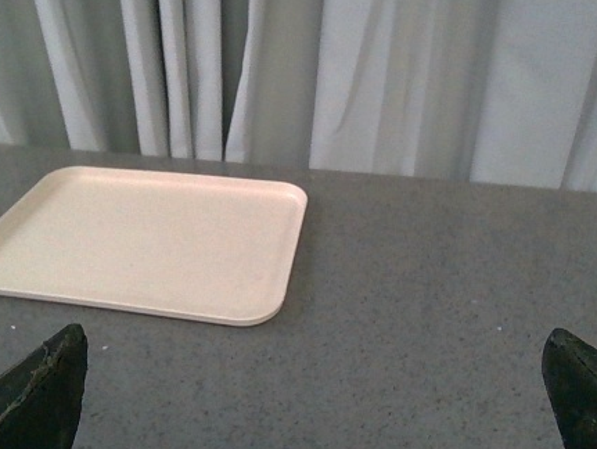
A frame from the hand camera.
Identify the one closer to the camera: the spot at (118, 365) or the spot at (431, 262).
the spot at (118, 365)

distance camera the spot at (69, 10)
62.0 cm

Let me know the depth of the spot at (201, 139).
68.2 cm

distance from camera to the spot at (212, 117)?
66.0 cm

